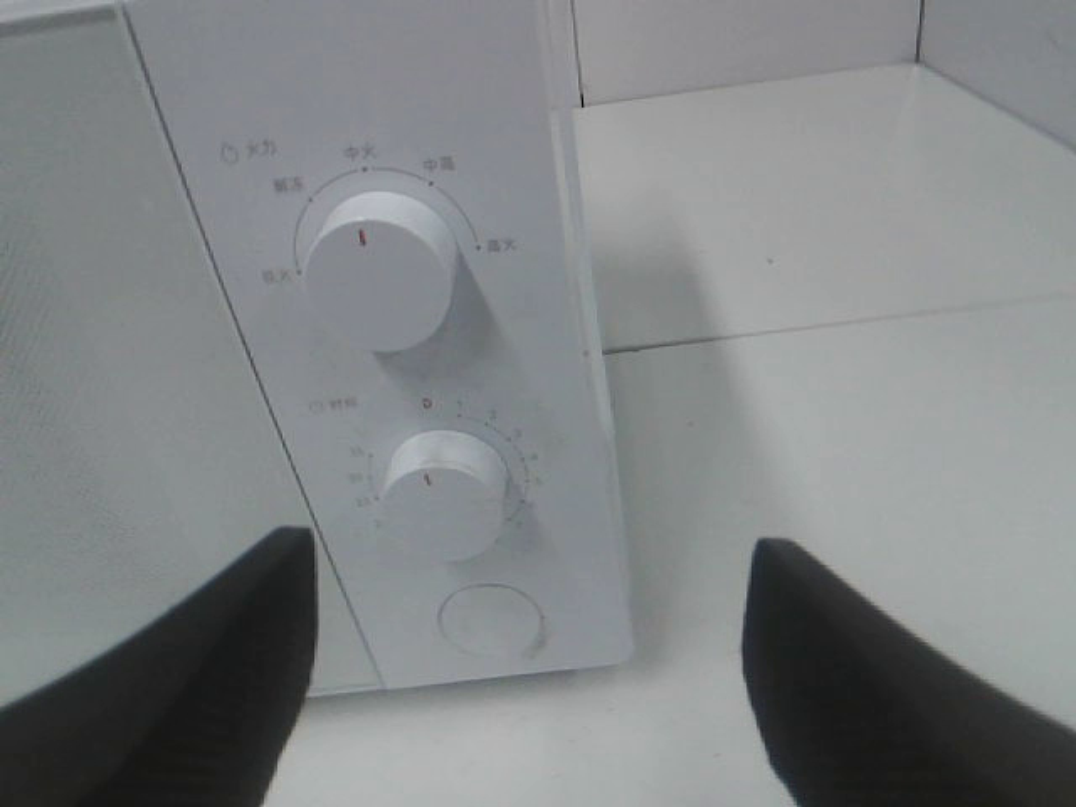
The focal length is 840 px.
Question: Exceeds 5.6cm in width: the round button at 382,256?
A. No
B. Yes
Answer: A. No

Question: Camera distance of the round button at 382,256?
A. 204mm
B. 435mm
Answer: A. 204mm

